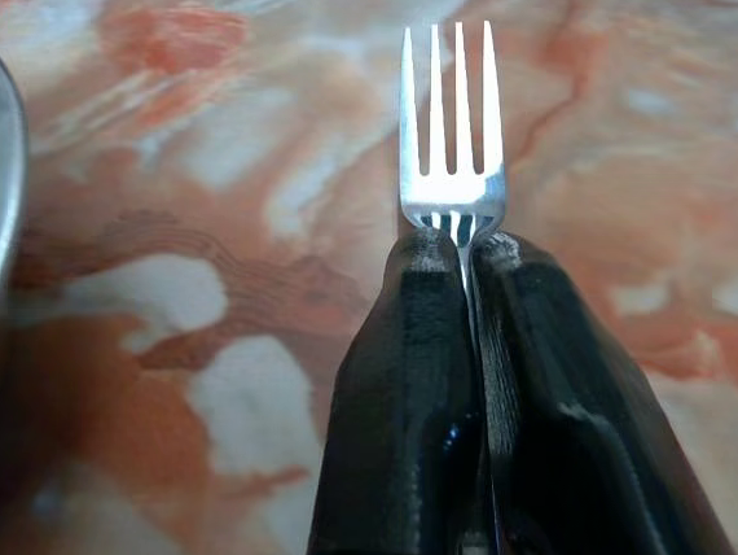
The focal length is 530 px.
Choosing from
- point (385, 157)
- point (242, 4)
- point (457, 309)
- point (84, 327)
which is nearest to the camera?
point (457, 309)

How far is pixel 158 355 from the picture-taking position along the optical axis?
3.97 inches

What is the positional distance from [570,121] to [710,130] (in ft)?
0.123

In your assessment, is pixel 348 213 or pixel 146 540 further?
pixel 348 213

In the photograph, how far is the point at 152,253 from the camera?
4.77 inches

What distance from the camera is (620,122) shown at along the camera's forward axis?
13.7 cm

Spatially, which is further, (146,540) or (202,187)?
(202,187)

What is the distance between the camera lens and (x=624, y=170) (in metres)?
0.127

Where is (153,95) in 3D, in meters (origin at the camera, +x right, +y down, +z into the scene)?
(-0.065, -0.055, 0.158)

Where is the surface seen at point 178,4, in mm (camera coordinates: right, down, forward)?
(-68, -97, 187)

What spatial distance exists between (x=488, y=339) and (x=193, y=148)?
0.104m

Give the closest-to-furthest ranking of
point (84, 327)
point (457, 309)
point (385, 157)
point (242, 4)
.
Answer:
point (457, 309), point (84, 327), point (385, 157), point (242, 4)

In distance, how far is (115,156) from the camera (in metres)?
0.143

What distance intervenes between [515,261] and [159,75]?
136mm

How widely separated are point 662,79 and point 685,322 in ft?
0.273

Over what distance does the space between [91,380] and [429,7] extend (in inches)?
6.04

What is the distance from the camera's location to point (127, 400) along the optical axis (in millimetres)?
96

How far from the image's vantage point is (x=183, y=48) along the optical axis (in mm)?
171

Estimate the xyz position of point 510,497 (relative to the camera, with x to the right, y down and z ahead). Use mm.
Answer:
(18, 28, 67)

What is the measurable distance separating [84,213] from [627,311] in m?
0.128

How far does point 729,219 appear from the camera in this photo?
0.118m

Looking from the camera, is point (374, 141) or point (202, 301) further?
point (374, 141)

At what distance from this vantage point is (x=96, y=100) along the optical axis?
0.159 m
